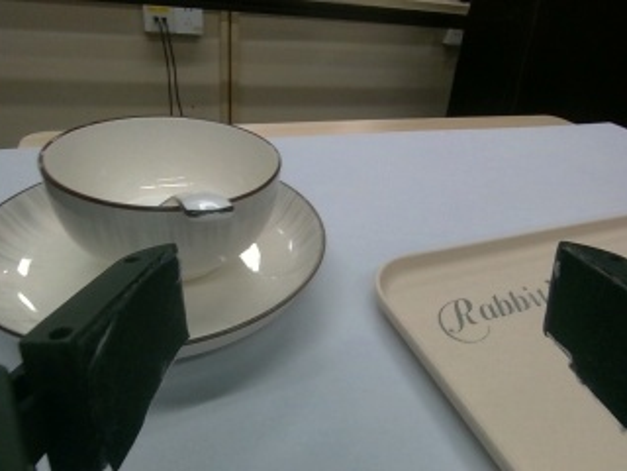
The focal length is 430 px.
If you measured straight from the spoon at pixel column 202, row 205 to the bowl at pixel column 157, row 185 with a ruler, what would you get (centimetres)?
My estimate is 12.3 centimetres.
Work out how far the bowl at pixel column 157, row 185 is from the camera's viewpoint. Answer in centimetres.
The camera is 26.1 centimetres from the bowl at pixel column 157, row 185.
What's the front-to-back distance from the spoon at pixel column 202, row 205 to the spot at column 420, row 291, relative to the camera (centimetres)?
About 10.4 centimetres.
